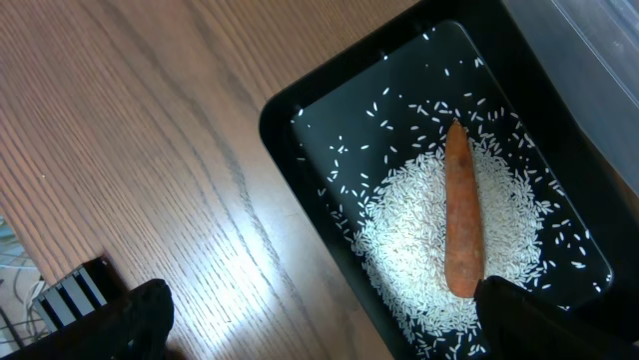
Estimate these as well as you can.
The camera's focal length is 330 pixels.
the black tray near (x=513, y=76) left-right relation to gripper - right
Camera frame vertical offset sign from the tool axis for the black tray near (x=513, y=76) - up
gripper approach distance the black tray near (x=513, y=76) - 17.3 cm
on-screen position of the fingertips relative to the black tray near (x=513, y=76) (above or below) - below
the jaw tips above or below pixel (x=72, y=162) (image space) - below
